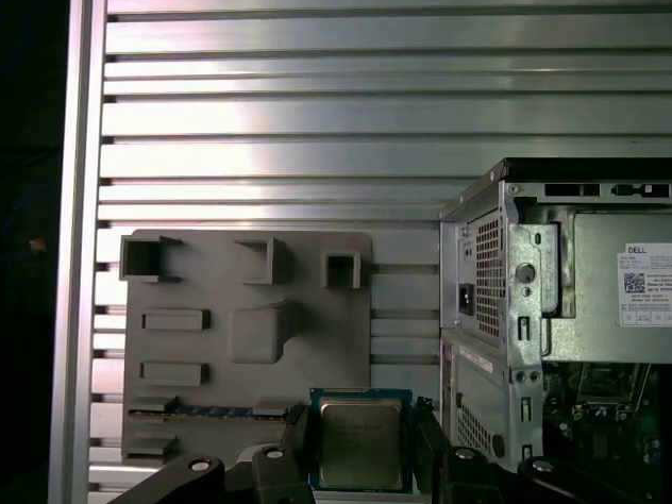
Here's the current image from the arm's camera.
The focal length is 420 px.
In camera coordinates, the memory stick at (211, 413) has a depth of 354 millimetres.
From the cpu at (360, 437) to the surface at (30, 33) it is 1739 millimetres.
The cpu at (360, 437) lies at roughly 148 millimetres from the camera.
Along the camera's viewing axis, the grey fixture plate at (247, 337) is 231 millimetres out.
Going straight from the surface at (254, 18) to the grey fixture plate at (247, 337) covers 318 millimetres.
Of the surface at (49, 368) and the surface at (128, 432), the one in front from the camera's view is the surface at (128, 432).
